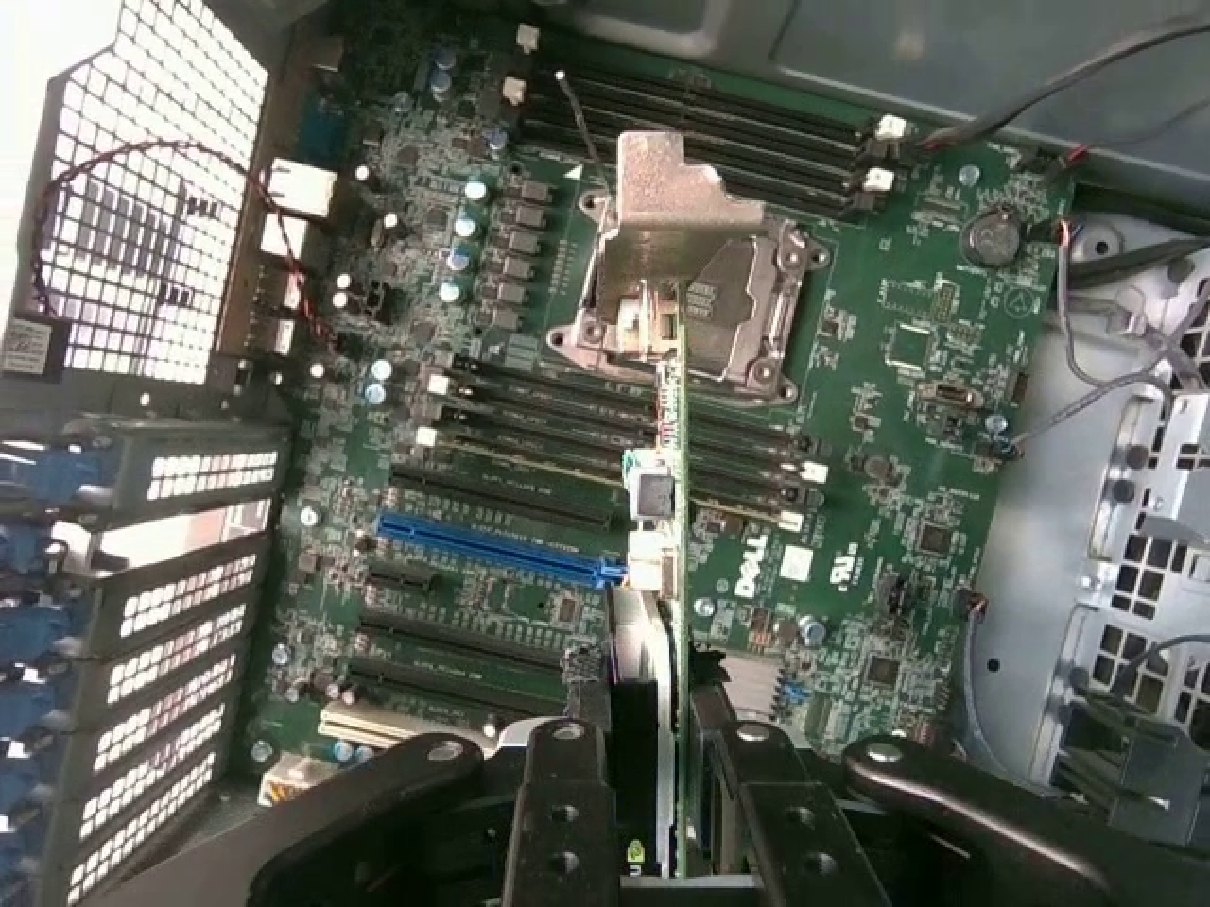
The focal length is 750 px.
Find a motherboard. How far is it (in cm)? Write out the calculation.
Position in the image: (473, 405)
Opposite edges: (283, 370), (989, 519)
Size in pixels = √((989 − 283)² + (519 − 370)²) = 722 px
Real size ≈ 29.3 cm
Depth = focal length × real size ÷ size in pixels = 750 × 29.3 ÷ 722 = 30.4 cm
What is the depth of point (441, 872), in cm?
9.8
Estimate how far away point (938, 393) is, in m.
0.291
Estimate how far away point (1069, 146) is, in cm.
29.0
